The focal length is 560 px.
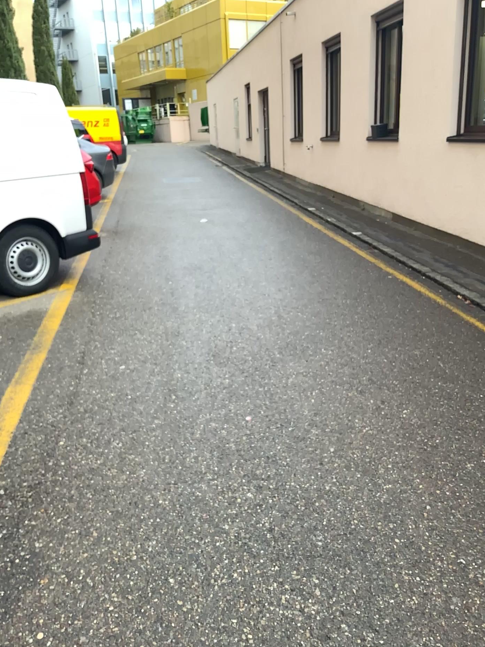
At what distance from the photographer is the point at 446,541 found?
84.0 inches

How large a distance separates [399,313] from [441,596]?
10.0 ft

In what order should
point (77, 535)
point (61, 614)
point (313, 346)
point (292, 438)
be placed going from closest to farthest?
point (61, 614) → point (77, 535) → point (292, 438) → point (313, 346)

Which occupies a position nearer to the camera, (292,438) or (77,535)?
(77,535)

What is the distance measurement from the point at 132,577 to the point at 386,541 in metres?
0.95

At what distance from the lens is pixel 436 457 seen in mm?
2677

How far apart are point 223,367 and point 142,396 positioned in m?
0.61

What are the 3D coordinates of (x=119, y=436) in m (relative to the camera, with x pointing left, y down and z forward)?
(0.63, 0.58, 2.87)

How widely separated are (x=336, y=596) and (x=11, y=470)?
61.5 inches

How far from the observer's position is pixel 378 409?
312 centimetres

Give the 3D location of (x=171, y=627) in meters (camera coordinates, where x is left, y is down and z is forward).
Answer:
(0.23, 0.97, 1.79)

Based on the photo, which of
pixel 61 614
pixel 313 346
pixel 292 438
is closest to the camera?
pixel 61 614

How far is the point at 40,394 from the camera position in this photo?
3.35 metres

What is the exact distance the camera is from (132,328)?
4.37 m

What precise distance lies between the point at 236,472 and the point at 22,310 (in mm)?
2970

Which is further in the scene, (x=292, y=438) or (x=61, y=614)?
(x=292, y=438)

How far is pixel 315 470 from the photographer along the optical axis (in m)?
2.58

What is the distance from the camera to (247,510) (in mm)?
2323

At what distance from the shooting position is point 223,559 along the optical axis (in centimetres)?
206

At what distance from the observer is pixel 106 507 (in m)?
2.33

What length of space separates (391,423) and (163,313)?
2.33m

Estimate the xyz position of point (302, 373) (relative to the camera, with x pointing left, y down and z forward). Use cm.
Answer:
(-38, 32, 358)
